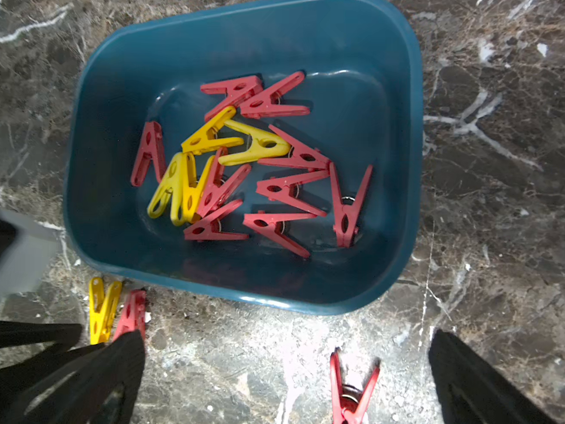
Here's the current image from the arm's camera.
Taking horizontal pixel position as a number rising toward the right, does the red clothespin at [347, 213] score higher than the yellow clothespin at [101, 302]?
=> Yes
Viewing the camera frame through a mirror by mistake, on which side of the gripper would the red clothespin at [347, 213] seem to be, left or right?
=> Left
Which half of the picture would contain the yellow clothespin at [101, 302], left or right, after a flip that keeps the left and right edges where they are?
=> Left
